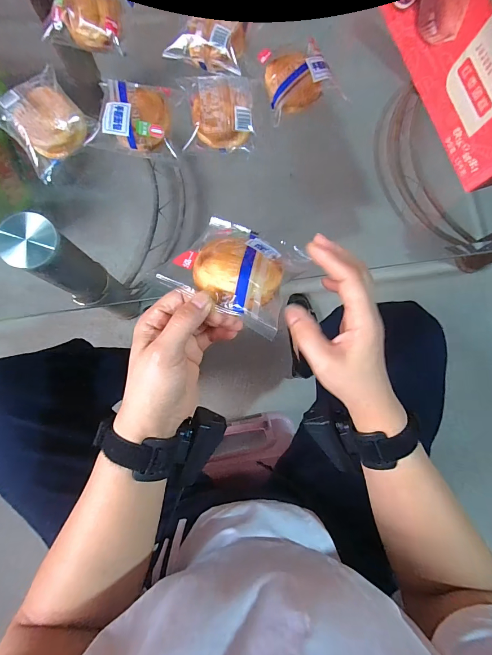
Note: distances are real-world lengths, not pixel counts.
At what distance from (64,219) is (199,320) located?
0.847 meters

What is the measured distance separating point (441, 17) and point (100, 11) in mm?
453

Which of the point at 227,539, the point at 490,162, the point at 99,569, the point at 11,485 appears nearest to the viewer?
the point at 99,569

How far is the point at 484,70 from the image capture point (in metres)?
0.399

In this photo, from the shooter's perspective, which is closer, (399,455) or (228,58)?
(399,455)

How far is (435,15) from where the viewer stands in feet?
1.421

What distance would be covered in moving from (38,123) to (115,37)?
0.162 meters

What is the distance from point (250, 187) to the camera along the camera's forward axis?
0.952m

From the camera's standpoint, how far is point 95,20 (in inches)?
16.81

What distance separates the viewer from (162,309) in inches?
10.25

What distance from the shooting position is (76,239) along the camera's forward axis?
884mm

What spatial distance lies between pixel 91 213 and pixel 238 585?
94.0 cm

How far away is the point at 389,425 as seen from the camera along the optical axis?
0.893ft

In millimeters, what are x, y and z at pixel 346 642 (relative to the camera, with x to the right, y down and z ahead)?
(57, 179, 183)

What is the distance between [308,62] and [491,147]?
0.266 metres

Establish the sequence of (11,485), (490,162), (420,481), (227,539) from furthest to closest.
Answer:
(490,162)
(11,485)
(227,539)
(420,481)

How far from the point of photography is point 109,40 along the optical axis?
0.437m

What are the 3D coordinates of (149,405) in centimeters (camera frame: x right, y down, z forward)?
(-7.2, 5.9, 24.0)

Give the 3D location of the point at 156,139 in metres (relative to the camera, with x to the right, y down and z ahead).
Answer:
(-0.115, -0.242, 0.412)

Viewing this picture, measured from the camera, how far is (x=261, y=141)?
89.4 cm

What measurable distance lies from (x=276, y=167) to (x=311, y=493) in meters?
0.844

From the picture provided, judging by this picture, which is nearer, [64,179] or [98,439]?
[98,439]

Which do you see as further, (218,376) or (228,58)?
(218,376)
